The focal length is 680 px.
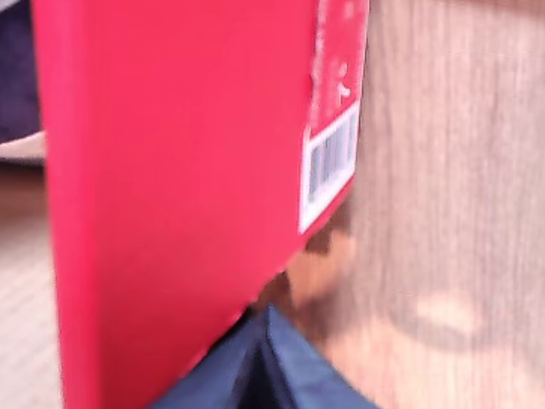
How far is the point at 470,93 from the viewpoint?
0.559ft

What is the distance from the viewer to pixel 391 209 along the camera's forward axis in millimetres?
189

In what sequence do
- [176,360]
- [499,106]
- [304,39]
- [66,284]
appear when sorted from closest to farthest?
[66,284]
[176,360]
[304,39]
[499,106]

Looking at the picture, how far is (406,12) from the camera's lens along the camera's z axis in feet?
0.557

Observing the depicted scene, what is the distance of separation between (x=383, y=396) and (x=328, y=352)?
0.068 ft

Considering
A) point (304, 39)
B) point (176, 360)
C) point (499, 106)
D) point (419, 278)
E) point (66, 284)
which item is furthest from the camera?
point (419, 278)

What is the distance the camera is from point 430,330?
19.6 cm

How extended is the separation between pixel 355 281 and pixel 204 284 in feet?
0.337

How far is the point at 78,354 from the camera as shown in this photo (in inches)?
3.22

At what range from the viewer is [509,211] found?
0.176 m

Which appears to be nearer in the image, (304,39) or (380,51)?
(304,39)

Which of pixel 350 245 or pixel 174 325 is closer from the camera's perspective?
pixel 174 325

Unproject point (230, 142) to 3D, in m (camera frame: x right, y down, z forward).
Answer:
(-0.006, -0.010, 0.104)

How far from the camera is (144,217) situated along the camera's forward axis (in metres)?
0.085

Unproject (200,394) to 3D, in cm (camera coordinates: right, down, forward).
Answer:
(-1.0, 2.7, 9.6)

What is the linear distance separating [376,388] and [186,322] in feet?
0.404

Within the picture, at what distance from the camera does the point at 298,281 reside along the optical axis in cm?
20.9

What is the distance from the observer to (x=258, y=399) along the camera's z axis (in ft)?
0.379

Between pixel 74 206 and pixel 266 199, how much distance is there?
0.171ft

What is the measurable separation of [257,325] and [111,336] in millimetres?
41

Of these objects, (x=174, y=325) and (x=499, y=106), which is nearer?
(x=174, y=325)

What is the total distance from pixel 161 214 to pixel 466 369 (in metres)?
0.134

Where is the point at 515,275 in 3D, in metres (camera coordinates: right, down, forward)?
(0.063, 0.018, 0.181)
